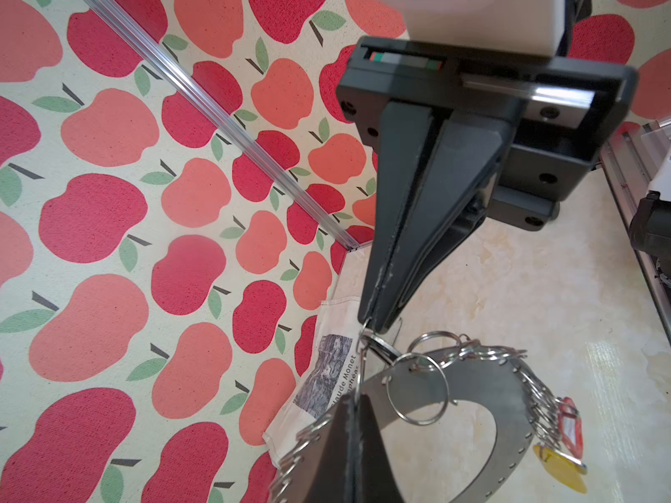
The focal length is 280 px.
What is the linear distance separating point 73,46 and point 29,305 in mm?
514

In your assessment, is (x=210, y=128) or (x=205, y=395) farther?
(x=210, y=128)

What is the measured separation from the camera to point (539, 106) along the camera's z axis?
0.090 m

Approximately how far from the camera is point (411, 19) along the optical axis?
3.78 inches

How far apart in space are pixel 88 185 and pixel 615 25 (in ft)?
3.273

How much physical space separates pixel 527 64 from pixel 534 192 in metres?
0.052

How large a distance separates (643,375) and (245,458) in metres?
0.754

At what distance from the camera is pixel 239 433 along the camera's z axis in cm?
68.4

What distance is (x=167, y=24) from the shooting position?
26.36 inches

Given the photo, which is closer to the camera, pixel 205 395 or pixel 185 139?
pixel 205 395

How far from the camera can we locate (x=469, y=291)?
57.9cm

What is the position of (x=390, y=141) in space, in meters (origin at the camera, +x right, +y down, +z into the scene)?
(0.021, -0.038, 0.103)

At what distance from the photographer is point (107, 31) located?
678 millimetres

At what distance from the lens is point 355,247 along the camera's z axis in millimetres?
1045

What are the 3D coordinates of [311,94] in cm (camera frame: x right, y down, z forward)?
(-5.5, -35.5, 67.8)

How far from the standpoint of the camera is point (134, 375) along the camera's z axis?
585mm

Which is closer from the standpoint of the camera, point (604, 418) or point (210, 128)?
point (604, 418)
